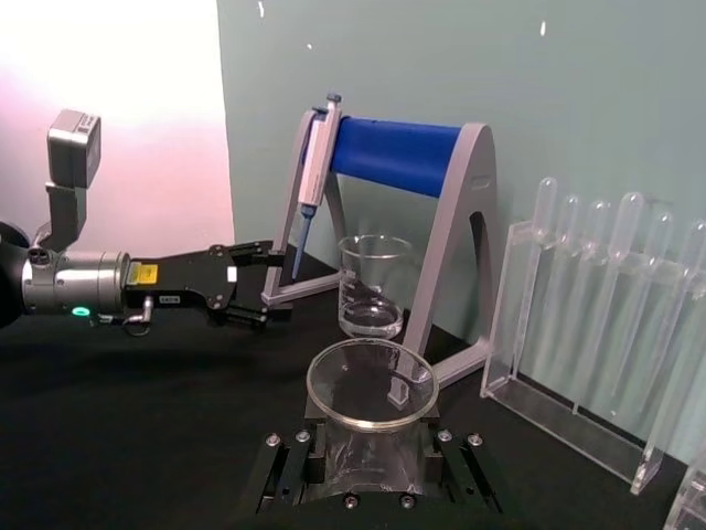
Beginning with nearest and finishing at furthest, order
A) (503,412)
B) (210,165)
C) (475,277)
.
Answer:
(503,412), (475,277), (210,165)

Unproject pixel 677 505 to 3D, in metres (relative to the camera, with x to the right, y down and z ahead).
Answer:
(0.245, 0.179, 0.323)

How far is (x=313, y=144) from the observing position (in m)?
0.533

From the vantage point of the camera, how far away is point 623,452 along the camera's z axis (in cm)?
38.1

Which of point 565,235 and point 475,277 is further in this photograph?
point 475,277

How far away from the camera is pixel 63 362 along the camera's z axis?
19.21 inches

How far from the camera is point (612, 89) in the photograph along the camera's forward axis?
0.371m

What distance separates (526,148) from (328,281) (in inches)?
14.60

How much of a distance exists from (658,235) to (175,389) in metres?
0.456

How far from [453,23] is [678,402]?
43.7cm

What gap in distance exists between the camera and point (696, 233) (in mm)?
302

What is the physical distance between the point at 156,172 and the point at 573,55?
0.868 meters

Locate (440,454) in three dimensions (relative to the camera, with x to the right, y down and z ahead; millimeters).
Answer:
(29, 60, 138)

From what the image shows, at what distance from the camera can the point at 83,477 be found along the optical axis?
1.128 feet

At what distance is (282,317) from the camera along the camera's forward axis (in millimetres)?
410

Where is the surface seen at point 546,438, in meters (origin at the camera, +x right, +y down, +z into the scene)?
(0.182, 0.161, 0.400)

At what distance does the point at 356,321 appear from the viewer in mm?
554

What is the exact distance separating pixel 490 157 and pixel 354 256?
0.192 meters

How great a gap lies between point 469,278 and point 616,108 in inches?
9.51

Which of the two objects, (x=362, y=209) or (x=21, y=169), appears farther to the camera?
(x=21, y=169)

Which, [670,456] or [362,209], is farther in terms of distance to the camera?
[362,209]

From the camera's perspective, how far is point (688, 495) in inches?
12.96

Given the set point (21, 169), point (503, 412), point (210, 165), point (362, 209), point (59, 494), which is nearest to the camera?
point (59, 494)
